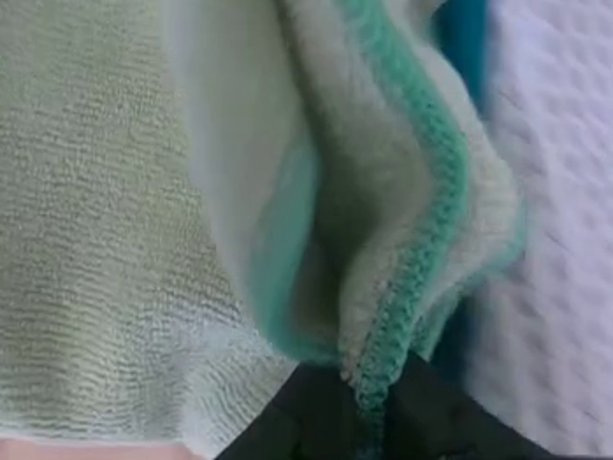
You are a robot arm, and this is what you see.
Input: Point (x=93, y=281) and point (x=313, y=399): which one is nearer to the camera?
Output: Point (x=313, y=399).
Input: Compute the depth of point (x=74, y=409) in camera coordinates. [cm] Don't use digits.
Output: Thirteen centimetres.
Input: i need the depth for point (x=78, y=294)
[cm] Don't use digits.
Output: Thirteen centimetres.
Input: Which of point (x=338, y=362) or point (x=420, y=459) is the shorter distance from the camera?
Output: Point (x=420, y=459).
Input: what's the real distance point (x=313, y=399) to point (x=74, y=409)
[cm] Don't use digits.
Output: Eight centimetres.
